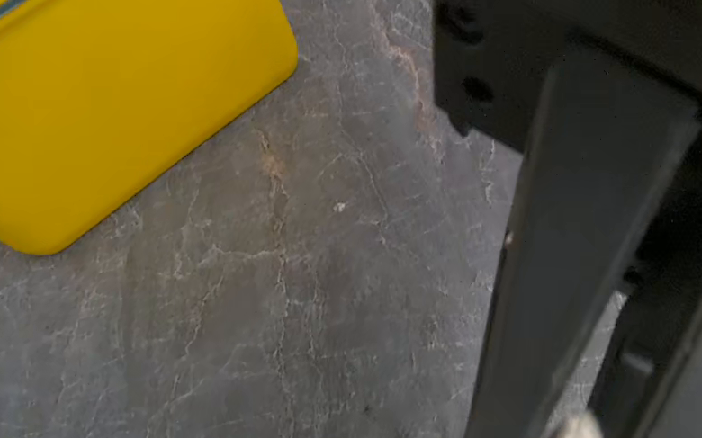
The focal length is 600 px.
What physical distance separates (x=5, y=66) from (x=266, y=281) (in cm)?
13.5

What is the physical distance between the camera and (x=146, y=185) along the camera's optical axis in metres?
0.377

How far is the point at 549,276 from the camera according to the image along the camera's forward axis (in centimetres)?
6.8

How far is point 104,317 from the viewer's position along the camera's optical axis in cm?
35.4

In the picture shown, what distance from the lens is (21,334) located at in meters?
0.363

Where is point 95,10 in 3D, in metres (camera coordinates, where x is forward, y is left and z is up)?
(0.313, 0.104, 0.082)

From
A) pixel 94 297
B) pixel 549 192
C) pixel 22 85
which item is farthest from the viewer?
pixel 94 297

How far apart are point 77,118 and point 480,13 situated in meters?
0.289

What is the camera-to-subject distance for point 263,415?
0.312 metres

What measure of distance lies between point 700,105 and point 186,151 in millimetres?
335

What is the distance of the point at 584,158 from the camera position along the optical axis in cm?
6.9

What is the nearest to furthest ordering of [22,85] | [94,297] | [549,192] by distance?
[549,192]
[22,85]
[94,297]

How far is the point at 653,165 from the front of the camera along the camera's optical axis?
6.7 centimetres

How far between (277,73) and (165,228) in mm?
103

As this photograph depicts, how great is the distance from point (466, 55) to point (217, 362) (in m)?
0.270

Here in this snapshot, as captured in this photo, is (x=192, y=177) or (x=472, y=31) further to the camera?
(x=192, y=177)

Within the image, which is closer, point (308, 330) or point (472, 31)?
point (472, 31)

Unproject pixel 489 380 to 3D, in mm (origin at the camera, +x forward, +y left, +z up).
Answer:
(70, -17, -18)

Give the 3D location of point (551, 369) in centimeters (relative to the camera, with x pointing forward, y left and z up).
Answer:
(6.8, -2.4, -1.7)

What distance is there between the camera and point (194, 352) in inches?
13.15

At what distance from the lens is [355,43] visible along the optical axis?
38.5cm

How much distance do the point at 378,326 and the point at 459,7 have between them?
24.2 centimetres

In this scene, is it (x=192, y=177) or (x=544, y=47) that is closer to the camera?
(x=544, y=47)
